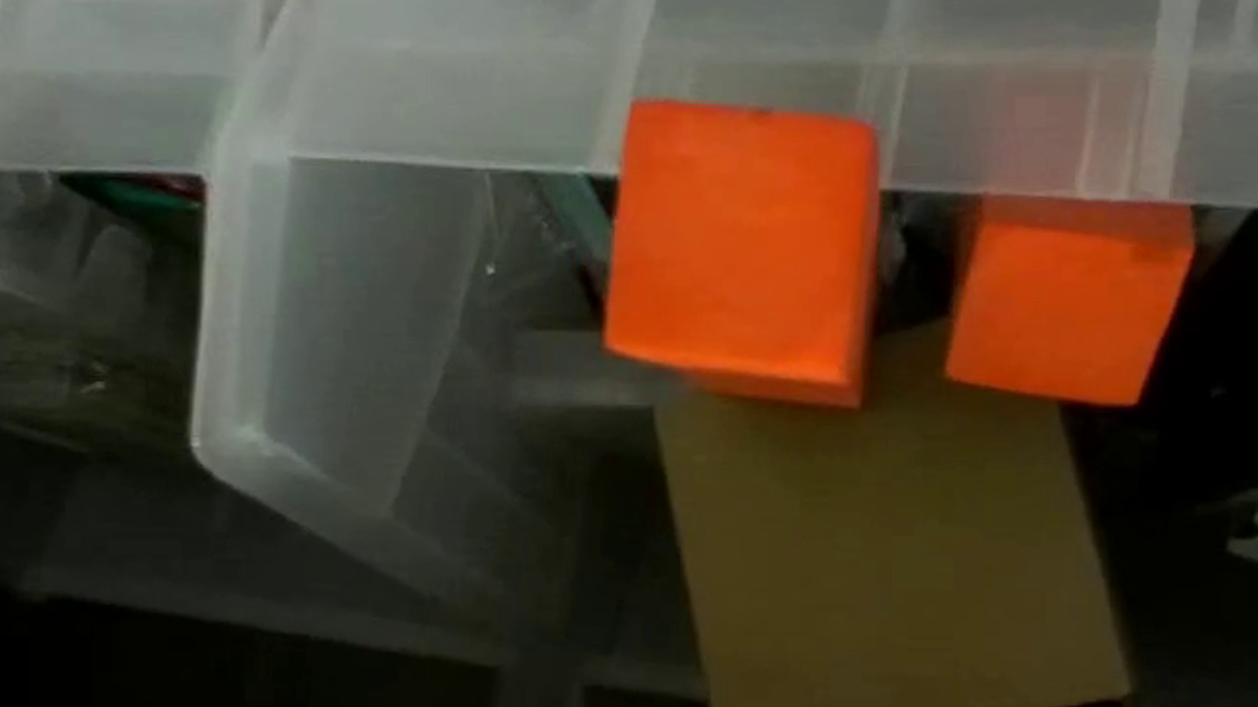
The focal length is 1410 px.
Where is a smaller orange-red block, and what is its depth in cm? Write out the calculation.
Location: (1074, 305)
Edges: (962, 283), (1176, 311)
Apparent span = √((1176 - 962)² + (311 - 283)²) = 216 px
Physical span ≈ 3.7 cm
Distance from the camera = focal length · physical span / apparent span = 1410 · 3.7 / 216 = 24.2 cm
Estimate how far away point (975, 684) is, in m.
0.327
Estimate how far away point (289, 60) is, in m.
0.298
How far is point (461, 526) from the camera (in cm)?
39.3
